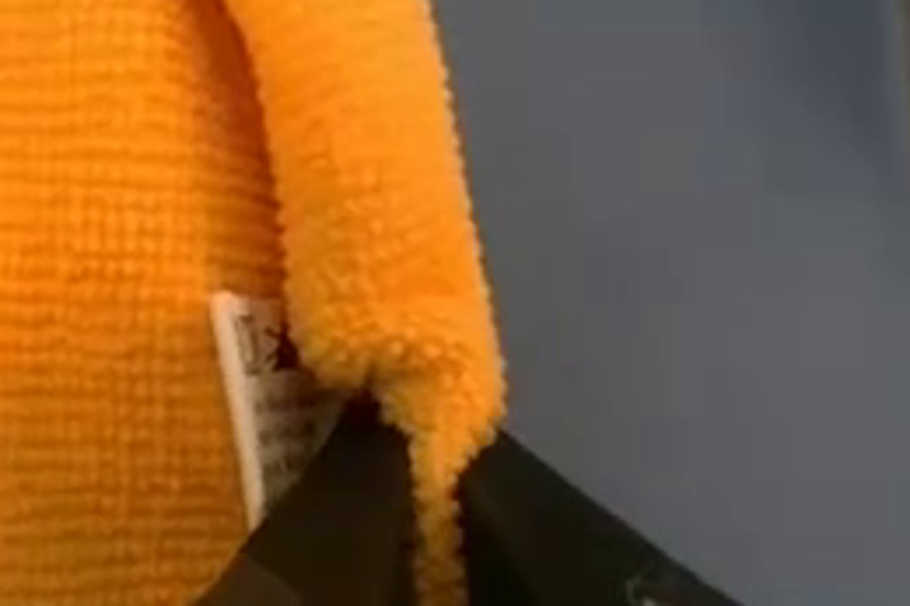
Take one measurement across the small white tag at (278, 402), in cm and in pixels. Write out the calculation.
True span ≈ 1.0 cm
Edges: (230, 411), (337, 392)
Span in the image = √((337 − 230)² + (411 − 392)²) = 109 px
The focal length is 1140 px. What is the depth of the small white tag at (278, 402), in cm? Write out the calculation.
Distance from the camera = focal length × true span ÷ span in the image = 1140 × 1.0 ÷ 109 = 10.5 cm
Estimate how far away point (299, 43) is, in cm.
9.8
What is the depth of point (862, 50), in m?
0.133
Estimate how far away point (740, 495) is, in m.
0.123
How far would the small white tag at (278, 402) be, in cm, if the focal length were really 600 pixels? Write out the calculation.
Distance from the camera = focal length × true span ÷ span in the image = 600 × 1.0 ÷ 109 = 5.5 cm
